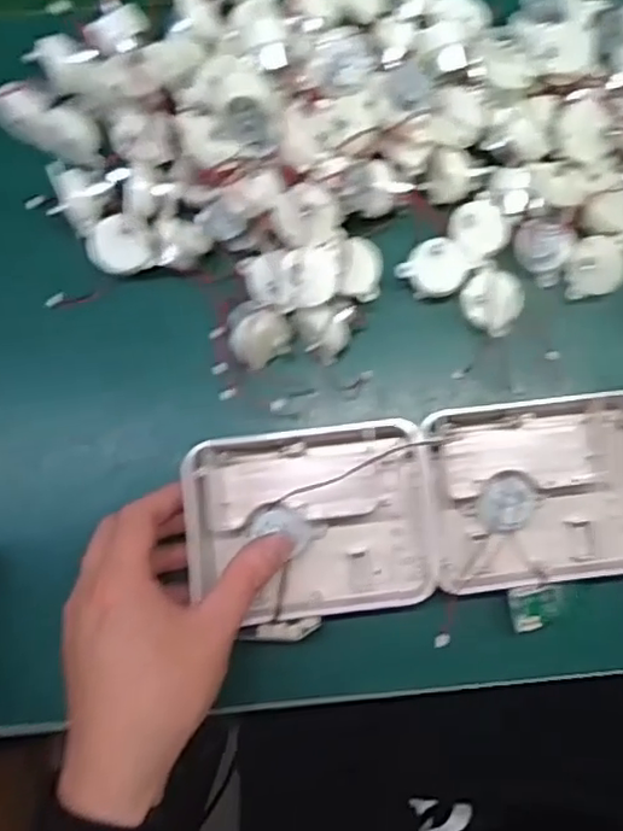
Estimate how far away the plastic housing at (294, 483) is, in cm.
41.7
